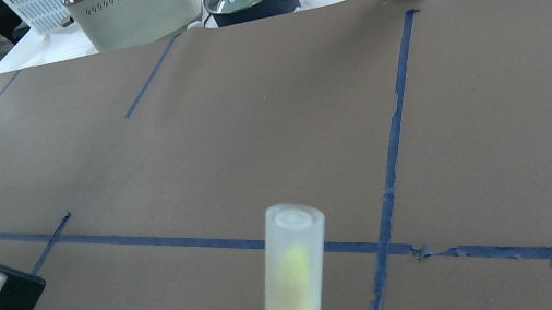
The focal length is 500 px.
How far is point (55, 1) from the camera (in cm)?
130.9
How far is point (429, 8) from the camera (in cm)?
63.6
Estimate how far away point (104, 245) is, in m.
0.571
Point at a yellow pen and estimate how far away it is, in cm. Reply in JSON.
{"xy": [295, 228], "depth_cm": 13.0}
